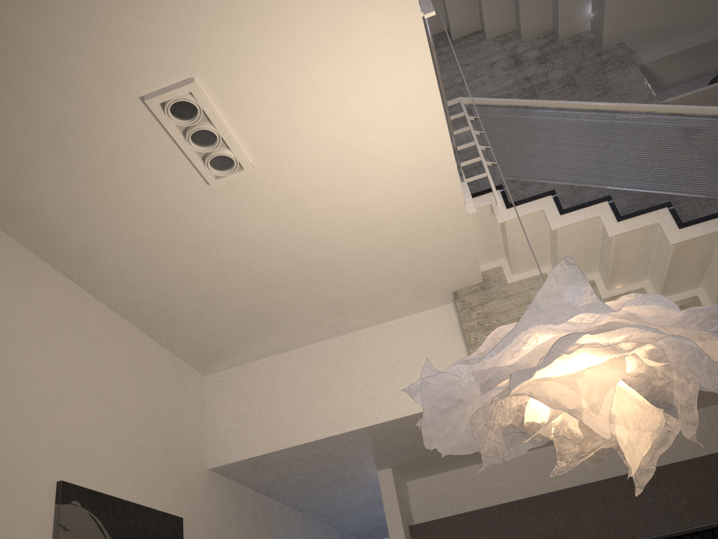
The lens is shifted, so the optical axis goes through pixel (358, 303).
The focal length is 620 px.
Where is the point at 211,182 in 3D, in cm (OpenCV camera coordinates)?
(-80, -65, 335)

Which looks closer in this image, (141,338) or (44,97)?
(44,97)

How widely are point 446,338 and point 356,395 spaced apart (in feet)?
2.74

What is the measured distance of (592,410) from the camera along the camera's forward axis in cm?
168

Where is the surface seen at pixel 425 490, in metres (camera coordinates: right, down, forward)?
(0.67, 1.88, 6.25)

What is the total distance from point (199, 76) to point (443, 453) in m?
1.96

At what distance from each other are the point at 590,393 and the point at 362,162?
2141 mm

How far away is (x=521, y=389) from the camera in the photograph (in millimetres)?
1760

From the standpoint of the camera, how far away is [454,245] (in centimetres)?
431

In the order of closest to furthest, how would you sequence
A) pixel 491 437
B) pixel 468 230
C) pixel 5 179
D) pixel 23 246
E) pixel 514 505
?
pixel 491 437, pixel 5 179, pixel 23 246, pixel 468 230, pixel 514 505

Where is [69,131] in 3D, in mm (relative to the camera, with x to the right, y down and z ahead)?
(-1377, -817, 2948)

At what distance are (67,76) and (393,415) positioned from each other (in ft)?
10.2

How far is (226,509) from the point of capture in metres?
5.05

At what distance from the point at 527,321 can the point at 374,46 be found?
5.79 feet

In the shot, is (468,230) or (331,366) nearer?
(468,230)

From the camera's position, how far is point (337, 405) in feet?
16.0

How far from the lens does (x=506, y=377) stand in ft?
5.32

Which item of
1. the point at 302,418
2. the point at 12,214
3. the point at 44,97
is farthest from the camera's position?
the point at 302,418

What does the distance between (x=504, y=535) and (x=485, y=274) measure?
2.41 m

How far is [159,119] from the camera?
2.94m

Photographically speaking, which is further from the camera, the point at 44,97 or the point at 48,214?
the point at 48,214

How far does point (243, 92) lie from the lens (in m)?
2.93

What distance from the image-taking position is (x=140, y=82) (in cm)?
279
